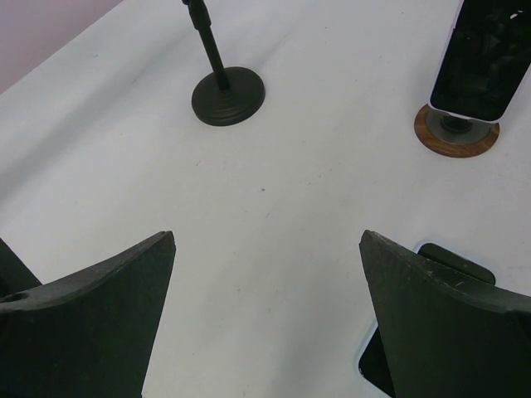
[request] How much further along its pointing direction must the tool tip go to reach the level of the black clamp stand at <229, 95>? (in inches) No need to be exact.
[reply] 13
[request] If I wanted my jaws lined up with the black clamp stand at <229, 95>, how far would I slide sideways? (in inches) No need to be exact. Positive means right.
[reply] -2
[request] What about the phone, within 28 in of the jaw tips? (Y/N)
[reply] Y
